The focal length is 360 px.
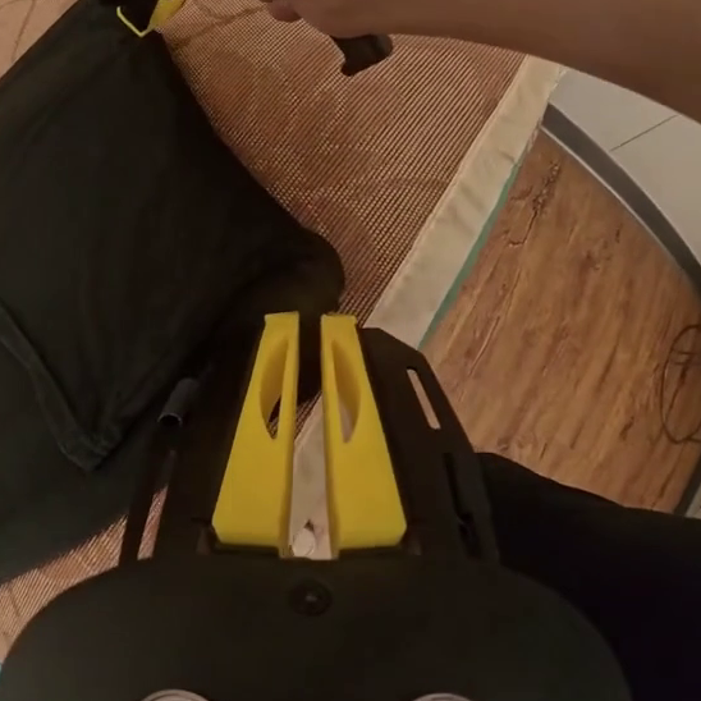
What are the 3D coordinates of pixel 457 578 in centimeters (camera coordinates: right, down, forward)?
(1.8, 3.8, 5.3)

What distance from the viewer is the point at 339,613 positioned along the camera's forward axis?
0.048 m

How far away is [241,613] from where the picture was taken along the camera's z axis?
0.152 ft

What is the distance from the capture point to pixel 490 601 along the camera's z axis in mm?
50

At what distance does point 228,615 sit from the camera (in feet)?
0.150

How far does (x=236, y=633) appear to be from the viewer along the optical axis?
0.044 m

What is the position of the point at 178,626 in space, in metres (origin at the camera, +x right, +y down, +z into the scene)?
(-0.025, 0.043, 0.043)

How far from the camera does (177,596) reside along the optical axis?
1.82 inches

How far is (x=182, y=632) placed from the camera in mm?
42

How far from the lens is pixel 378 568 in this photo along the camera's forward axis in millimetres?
54

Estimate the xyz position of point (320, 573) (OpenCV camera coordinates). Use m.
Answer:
(-0.004, 0.036, 0.053)

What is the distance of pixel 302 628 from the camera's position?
4.6 cm
